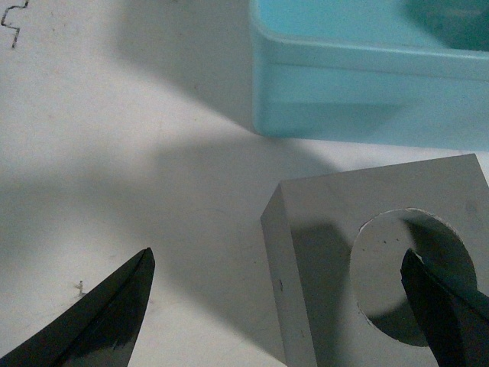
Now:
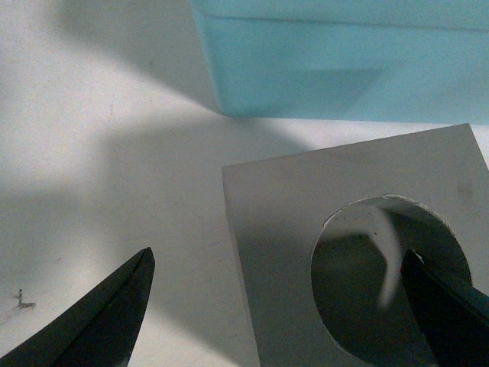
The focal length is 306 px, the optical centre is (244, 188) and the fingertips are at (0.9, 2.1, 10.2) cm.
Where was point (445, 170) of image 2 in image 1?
[455, 189]
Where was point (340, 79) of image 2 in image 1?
[366, 111]
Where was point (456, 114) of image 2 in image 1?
[456, 142]
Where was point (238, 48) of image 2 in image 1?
[286, 86]
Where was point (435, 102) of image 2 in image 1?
[440, 132]
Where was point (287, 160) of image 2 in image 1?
[331, 177]
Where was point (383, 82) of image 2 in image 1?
[400, 115]
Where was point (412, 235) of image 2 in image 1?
[427, 241]
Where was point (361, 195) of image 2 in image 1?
[388, 207]
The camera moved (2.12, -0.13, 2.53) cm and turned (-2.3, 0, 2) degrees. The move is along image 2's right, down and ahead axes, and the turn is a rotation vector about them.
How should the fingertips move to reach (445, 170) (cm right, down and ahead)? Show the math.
Same point in image 1: (455, 189)
Lens distortion: small, but there's too little parallax to triangulate reliably
Depth ≈ 10.1 cm
Right of the camera = (x − centre x) × depth ÷ focal length = (445 − 244) × 10.1 ÷ 306 = 6.6 cm
Down from the camera = (y − centre y) × depth ÷ focal length = (170 − 188) × 10.1 ÷ 306 = -0.6 cm
From the fingertips = (right, down, depth) − fingertips = (6.6, -0.6, 10.1) − (0.9, 2.1, 10.2) = (5.7, -2.7, -0.1) cm
Would the fingertips close on that exact spot? no
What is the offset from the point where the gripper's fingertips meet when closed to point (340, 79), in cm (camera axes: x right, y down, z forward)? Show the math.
Same point in image 1: (366, 111)
Lens distortion: small
Corrected for the turn = (366, 111) rotated by (2.3, 0, -2) degrees = (364, 94)
Parallax in x = 364 − 340 = 24 px
Pixels from centre = 364 − 244 = 120 px
Depth = (focal length × move right − pixels from centre × move ahead) ÷ parallax = (306 × 2.12 − 120 × 2.53) ÷ 24 = (648.72 − 303.6) ÷ 24 = 345.12 ÷ 24 = 14.4 cm
Right of the camera = (x − centre x) × depth ÷ focal length = (340 − 244) × 14.4 ÷ 306 = 4.5 cm
Down from the camera = (y − centre y) × depth ÷ focal length = (79 − 188) × 14.4 ÷ 306 = -5.1 cm
From the fingertips = (right, down, depth) − fingertips = (4.5, -5.1, 14.4) − (0.9, 2.1, 10.2) = (3.6, -7.2, 4.2) cm
Would the fingertips close on that exact spot? no
